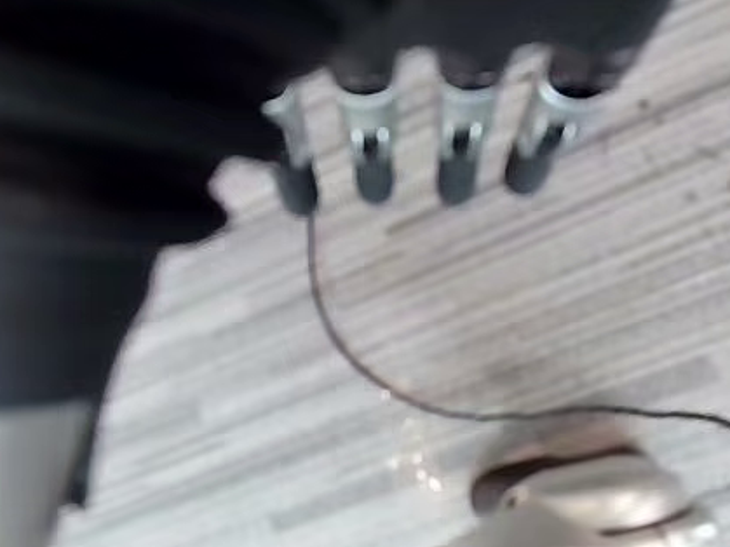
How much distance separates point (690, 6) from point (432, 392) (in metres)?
0.497

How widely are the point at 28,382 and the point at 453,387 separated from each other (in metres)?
0.502

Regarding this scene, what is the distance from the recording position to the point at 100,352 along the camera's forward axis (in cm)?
10.7

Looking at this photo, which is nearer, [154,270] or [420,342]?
[154,270]

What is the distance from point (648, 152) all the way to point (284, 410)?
1.631 feet

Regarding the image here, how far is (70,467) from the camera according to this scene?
0.398 ft

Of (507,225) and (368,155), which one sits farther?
(507,225)

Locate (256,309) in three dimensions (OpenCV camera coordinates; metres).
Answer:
(-0.139, 0.046, 0.674)

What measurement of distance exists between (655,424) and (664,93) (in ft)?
1.125

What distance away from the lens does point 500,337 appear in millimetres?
558

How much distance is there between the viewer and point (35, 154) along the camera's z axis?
0.078 meters

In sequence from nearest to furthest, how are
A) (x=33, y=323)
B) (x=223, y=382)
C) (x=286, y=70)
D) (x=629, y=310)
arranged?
(x=286, y=70) → (x=33, y=323) → (x=629, y=310) → (x=223, y=382)

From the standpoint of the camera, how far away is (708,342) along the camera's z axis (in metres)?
0.490

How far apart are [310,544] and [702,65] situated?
2.217 feet

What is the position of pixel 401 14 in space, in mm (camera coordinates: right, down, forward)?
(5, -32, 67)

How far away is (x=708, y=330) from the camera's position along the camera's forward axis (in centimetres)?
49.3

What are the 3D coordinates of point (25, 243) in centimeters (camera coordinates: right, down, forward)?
(-5.2, -0.4, 8.1)

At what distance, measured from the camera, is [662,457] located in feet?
1.607

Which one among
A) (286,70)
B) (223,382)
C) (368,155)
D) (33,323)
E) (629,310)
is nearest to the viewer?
(286,70)

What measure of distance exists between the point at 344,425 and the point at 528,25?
576 mm

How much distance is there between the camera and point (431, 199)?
2.048ft

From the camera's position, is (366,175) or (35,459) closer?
(35,459)

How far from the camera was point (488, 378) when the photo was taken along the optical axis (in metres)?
0.553
